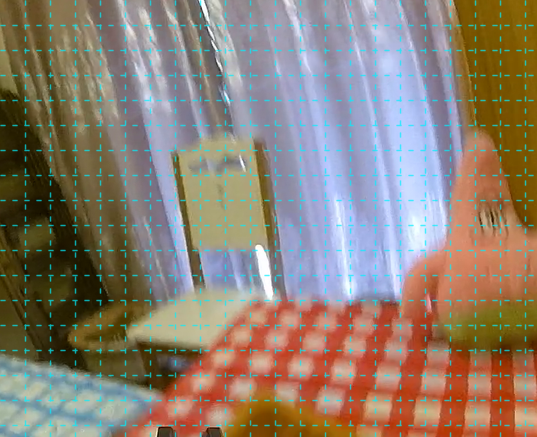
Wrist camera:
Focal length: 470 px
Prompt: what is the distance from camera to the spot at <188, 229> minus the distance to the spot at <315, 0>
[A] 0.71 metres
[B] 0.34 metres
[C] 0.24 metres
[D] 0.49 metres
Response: B

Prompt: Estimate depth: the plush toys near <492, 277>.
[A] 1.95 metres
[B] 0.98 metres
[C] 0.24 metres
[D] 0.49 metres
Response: D

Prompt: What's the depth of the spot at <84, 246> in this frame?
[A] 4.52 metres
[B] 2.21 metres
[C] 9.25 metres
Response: B

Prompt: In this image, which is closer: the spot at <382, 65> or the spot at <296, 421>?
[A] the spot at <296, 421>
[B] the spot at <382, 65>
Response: A

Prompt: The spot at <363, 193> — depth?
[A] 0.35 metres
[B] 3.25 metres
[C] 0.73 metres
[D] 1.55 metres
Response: D

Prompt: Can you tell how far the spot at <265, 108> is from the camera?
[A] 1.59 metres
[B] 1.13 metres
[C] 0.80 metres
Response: A

